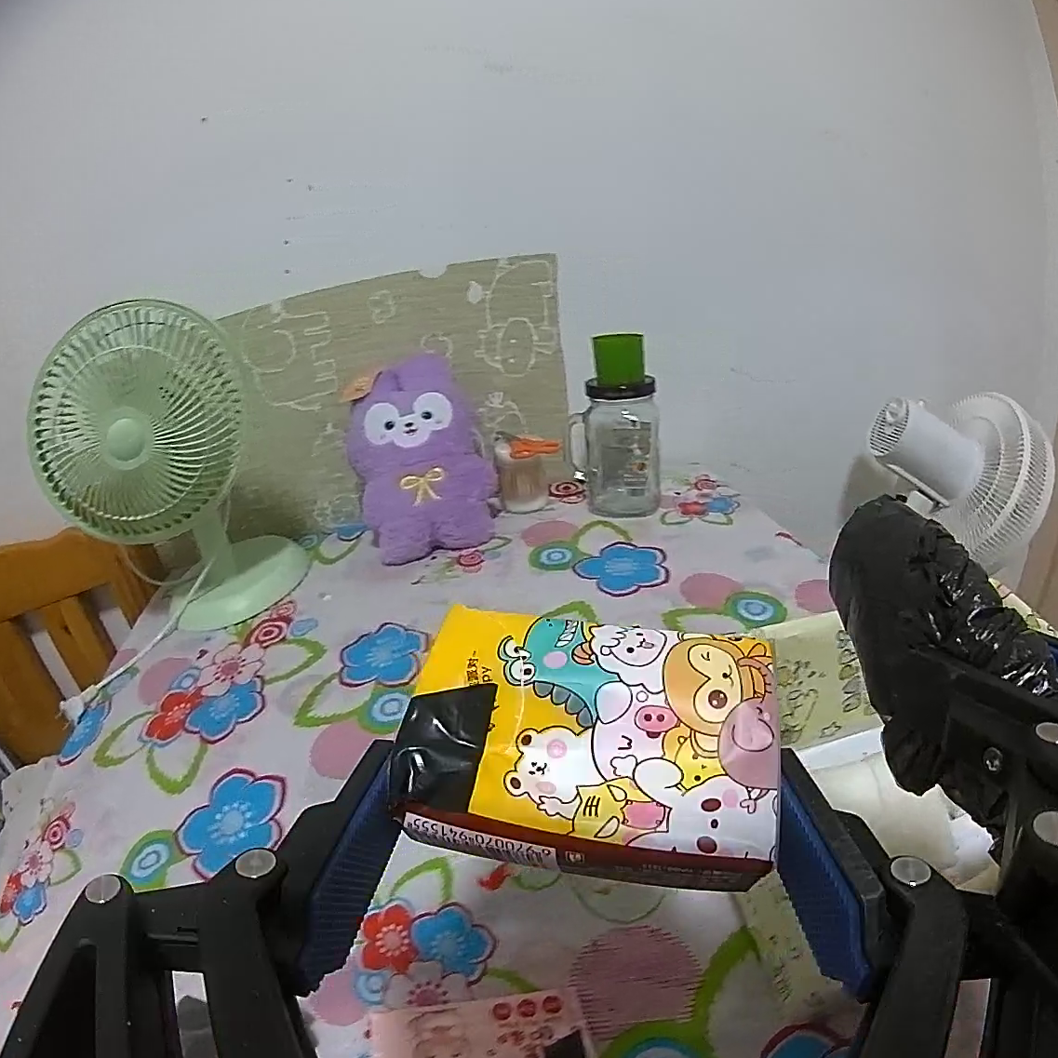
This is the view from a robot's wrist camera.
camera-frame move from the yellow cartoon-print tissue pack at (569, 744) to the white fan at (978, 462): 55 cm to the right, 21 cm up and 53 cm forward
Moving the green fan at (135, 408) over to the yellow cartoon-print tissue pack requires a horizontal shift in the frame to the right.
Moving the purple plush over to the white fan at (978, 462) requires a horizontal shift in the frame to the right.
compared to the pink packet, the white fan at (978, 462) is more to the right in this shot.
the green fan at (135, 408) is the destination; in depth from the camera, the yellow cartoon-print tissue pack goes farther
